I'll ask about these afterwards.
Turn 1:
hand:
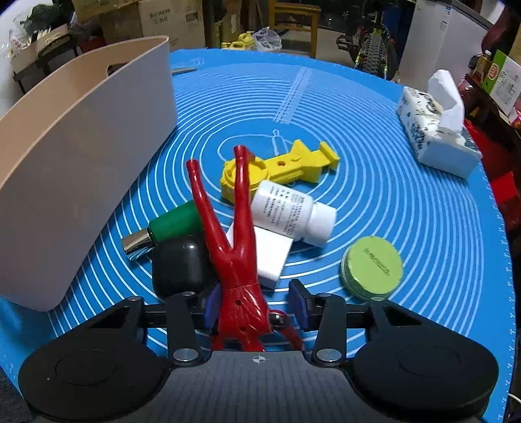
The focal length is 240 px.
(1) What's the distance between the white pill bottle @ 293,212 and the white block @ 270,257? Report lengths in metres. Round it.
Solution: Measured point to point, the white pill bottle @ 293,212 and the white block @ 270,257 are 0.04 m apart.
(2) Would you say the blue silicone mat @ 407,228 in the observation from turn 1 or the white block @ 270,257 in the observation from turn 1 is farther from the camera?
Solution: Between the white block @ 270,257 in the observation from turn 1 and the blue silicone mat @ 407,228 in the observation from turn 1, the one that lies farther from the camera is the blue silicone mat.
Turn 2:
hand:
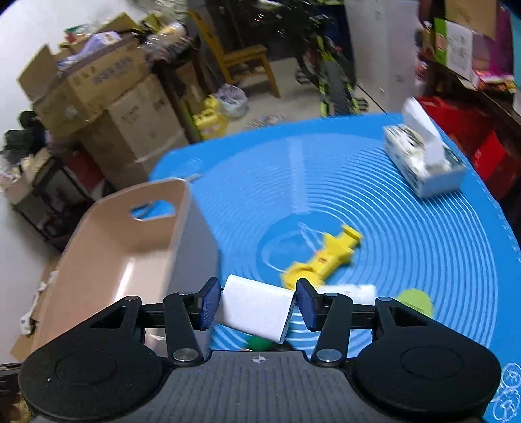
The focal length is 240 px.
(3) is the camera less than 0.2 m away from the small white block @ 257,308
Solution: Yes
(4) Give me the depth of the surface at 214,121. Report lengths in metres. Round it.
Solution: The distance from the camera to the surface at 214,121 is 1.35 m.
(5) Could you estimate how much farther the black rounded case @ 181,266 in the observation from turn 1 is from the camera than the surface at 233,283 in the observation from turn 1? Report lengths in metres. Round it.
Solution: Seen from the camera, the black rounded case @ 181,266 in the observation from turn 1 lies further off than the surface at 233,283 in the observation from turn 1 by about 0.04 m.
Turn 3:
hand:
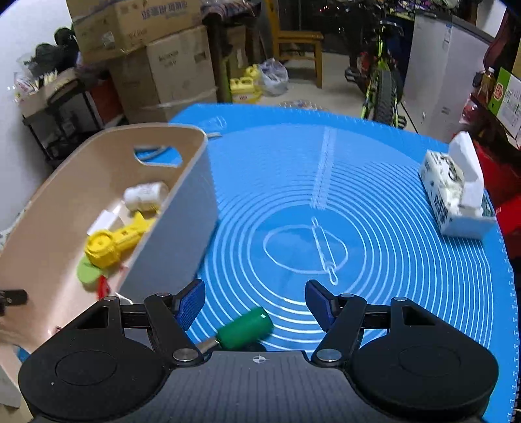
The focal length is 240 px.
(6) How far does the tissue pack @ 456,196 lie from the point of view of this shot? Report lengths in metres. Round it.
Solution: Relative to the camera, the tissue pack @ 456,196 sits at a depth of 0.24 m.
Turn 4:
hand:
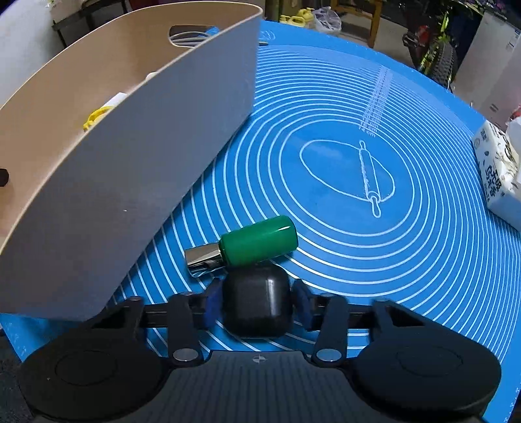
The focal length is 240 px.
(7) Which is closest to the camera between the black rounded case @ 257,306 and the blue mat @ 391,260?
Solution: For the black rounded case @ 257,306 versus the blue mat @ 391,260, closer to the camera is the black rounded case.
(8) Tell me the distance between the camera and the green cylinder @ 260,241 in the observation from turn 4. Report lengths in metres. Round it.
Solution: The distance between the lens and the green cylinder @ 260,241 in the observation from turn 4 is 0.16 m.
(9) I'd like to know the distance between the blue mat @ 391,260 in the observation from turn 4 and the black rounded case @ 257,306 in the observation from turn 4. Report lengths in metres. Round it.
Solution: The estimated distance from the black rounded case @ 257,306 in the observation from turn 4 to the blue mat @ 391,260 in the observation from turn 4 is 0.12 m.
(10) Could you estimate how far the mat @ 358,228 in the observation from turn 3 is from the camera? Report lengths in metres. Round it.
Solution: The mat @ 358,228 in the observation from turn 3 is at a depth of 0.29 m.
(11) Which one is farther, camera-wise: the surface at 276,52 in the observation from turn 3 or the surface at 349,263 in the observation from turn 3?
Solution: Depth comparison of the surface at 276,52 in the observation from turn 3 and the surface at 349,263 in the observation from turn 3: the farther is the surface at 276,52 in the observation from turn 3.
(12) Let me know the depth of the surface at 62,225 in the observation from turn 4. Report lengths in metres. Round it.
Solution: Judging by eye, the surface at 62,225 in the observation from turn 4 is 0.08 m from the camera.
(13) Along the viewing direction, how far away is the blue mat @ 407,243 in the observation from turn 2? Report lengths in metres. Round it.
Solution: Judging by eye, the blue mat @ 407,243 in the observation from turn 2 is 0.27 m from the camera.
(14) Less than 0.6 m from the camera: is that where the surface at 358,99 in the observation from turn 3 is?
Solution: No
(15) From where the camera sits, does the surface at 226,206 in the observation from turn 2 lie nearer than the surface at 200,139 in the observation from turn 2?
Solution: Yes
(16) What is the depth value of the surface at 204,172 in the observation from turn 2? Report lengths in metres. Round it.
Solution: The depth of the surface at 204,172 in the observation from turn 2 is 0.48 m.
